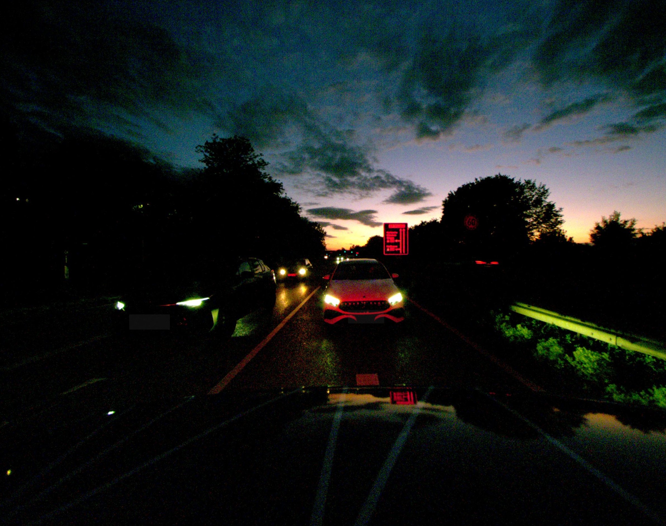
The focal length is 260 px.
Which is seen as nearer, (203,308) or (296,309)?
(203,308)

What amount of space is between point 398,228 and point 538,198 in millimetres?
18545

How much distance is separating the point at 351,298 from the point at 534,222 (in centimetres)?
2944

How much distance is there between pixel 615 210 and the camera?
89.6 ft

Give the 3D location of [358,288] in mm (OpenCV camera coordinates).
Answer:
(605, 577, 5872)

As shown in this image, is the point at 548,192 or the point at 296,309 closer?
the point at 296,309

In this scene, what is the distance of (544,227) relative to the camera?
2592 centimetres

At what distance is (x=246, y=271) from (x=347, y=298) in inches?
111

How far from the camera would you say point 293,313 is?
7684mm

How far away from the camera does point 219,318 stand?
4.89 meters

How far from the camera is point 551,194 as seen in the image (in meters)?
27.5

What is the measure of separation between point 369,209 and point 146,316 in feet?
76.5

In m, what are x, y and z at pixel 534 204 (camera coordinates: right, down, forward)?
(21.68, -6.30, 26.17)

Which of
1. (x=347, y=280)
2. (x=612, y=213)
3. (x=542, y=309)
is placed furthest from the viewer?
(x=612, y=213)

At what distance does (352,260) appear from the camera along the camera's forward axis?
2406 inches

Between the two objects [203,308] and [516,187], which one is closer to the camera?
[203,308]

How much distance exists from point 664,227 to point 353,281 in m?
74.6

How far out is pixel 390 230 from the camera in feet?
84.8

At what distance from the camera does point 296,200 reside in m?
62.2

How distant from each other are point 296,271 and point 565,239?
7091cm

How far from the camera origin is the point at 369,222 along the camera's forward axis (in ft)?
85.2

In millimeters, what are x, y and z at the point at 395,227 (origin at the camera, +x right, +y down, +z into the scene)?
(6428, -3586, 25810)

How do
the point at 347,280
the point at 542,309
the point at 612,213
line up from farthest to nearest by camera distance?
the point at 612,213 > the point at 347,280 > the point at 542,309
